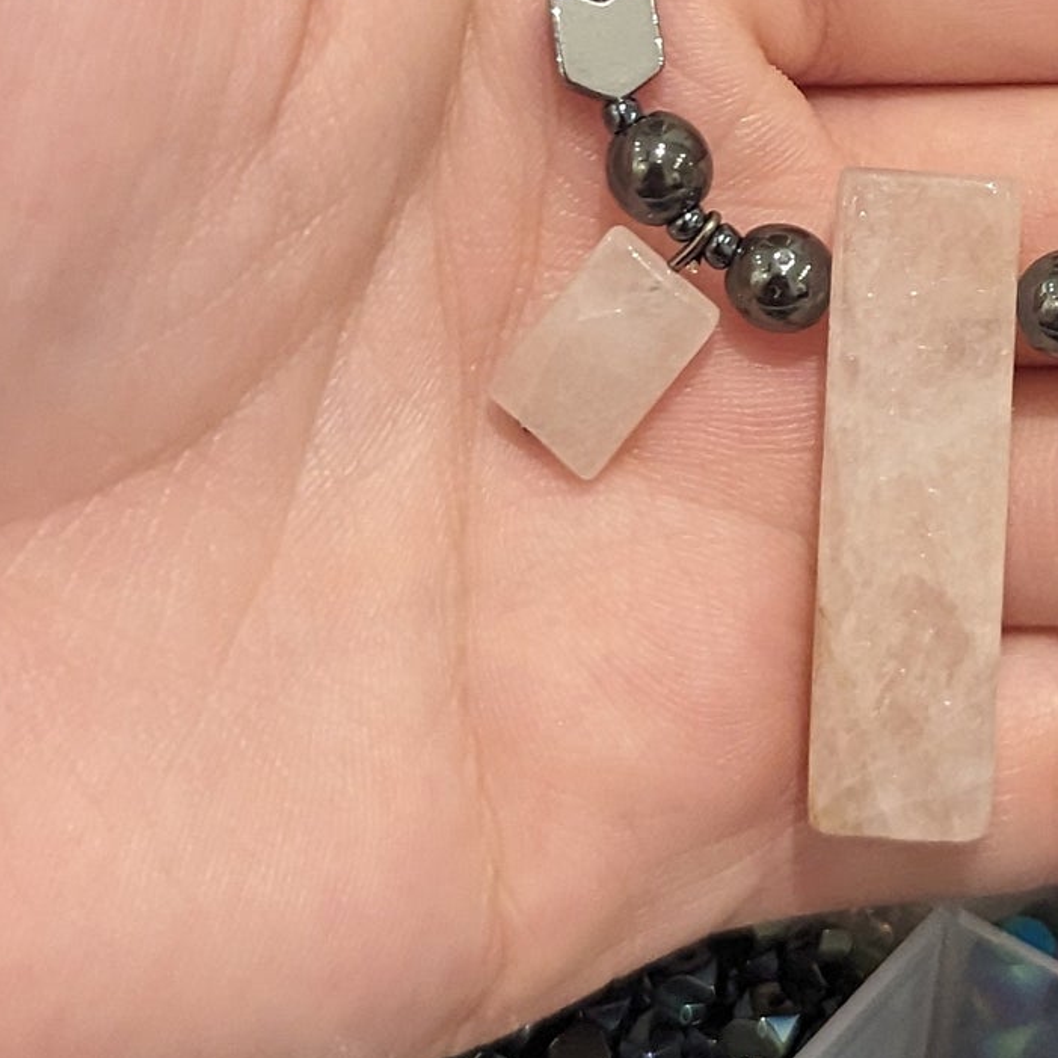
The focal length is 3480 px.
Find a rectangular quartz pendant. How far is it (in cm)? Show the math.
Position in the image: (913, 507)
Edge pixels: (895, 836), (924, 177)
Size in the image = √((924 − 895)² + (836 − 177)²) = 660 px
Real size ≈ 4.2 cm
Depth = focal length × real size / size in the image = 3480 × 4.2 / 660 = 22.1 cm
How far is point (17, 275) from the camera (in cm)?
20.3
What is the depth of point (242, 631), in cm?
21.2
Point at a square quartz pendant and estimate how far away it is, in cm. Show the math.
Position in the image: (602, 353)
Edge pixels: (536, 439), (667, 263)
Size in the image = √((667 − 536)² + (439 − 263)²) = 219 px
Real size ≈ 1.4 cm
Depth = focal length × real size / size in the image = 3480 × 1.4 / 219 = 22.2 cm
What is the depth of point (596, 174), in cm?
23.2
